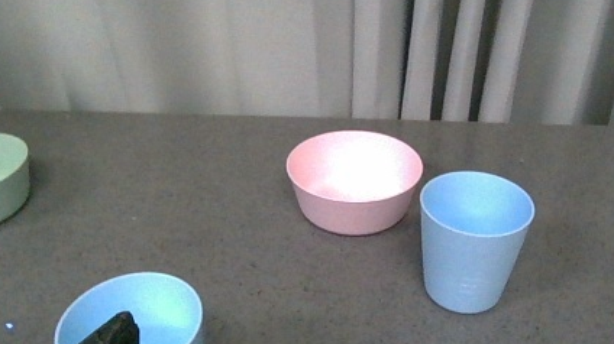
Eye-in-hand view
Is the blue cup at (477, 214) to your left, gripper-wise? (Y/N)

N

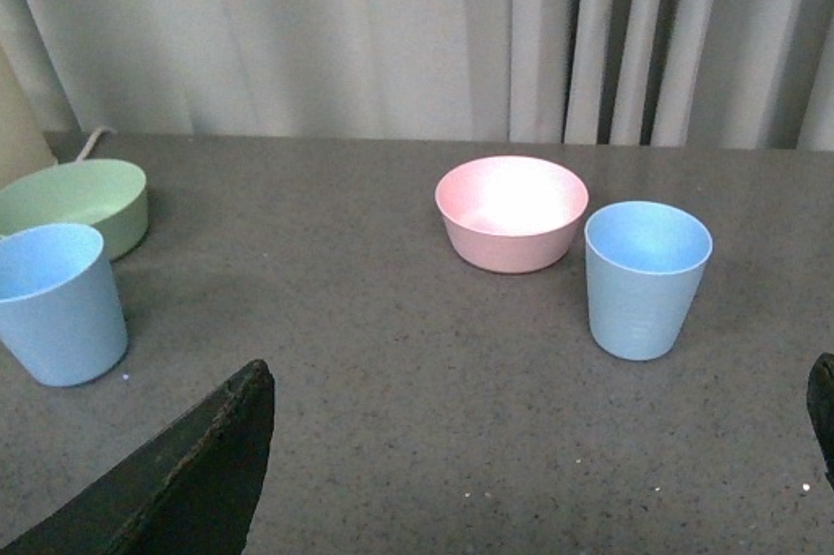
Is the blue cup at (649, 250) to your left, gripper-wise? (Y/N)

N

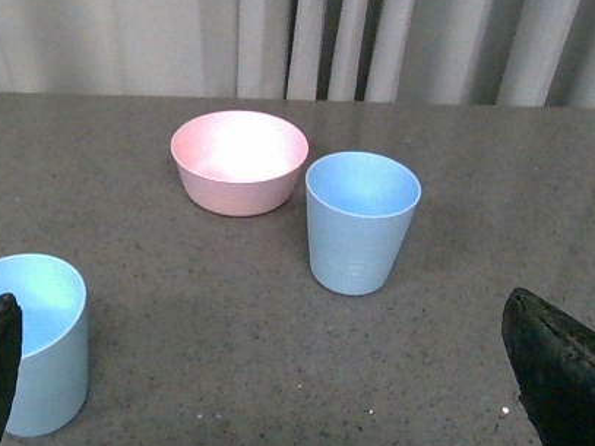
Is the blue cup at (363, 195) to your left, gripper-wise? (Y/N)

N

